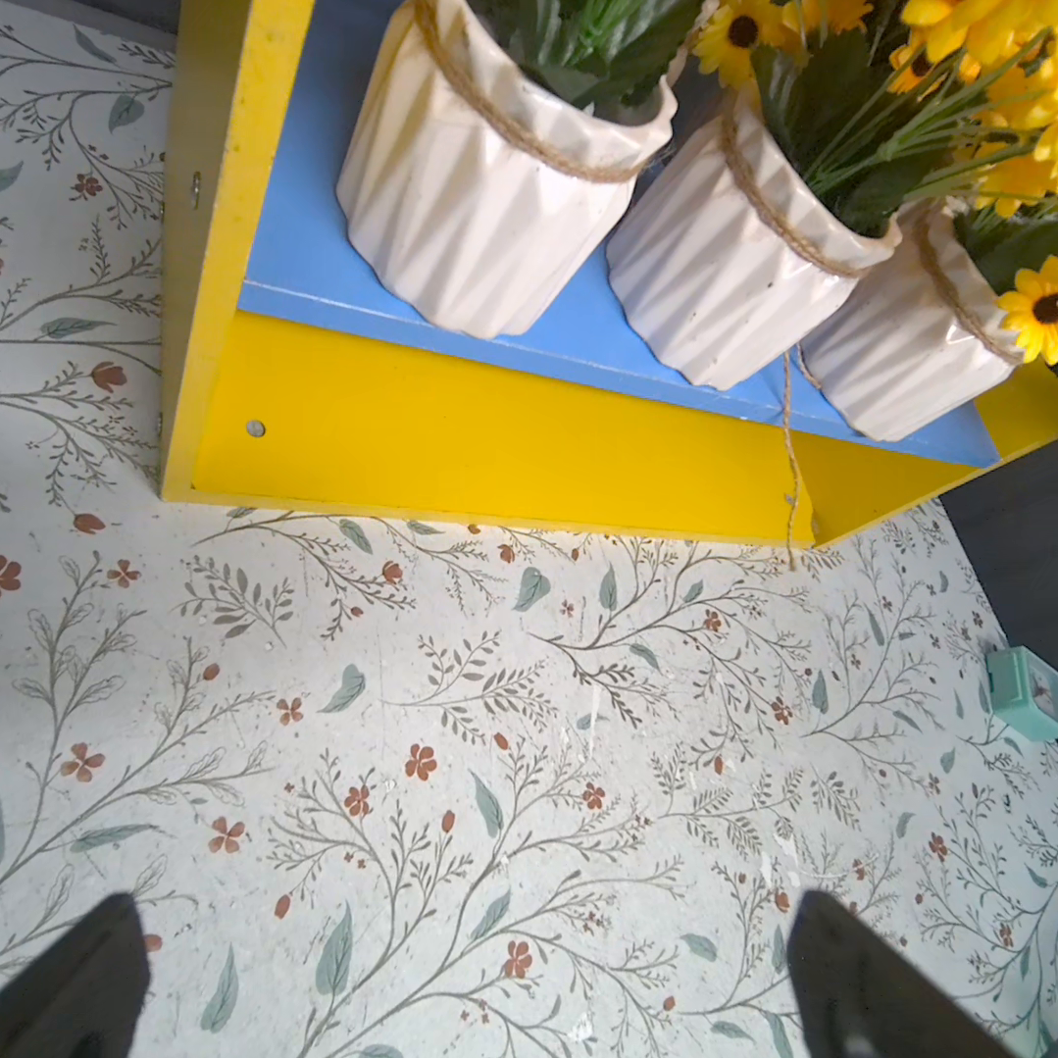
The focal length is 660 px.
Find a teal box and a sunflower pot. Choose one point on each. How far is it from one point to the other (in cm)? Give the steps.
Teal box: at (1024, 683), depth ≈ 58.1 cm
Sunflower pot: at (487, 180), depth ≈ 19.7 cm
Difference in the image plane ≈ 53.1 cm
Depth difference = 58.1 - 19.7 = 38.4 cm
Total distance = √(difference in the image plane² + depth difference²) = √(53.1² + 38.4²) = 65.5 cm
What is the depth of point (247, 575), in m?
0.314
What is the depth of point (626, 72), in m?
0.196
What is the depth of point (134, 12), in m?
0.430
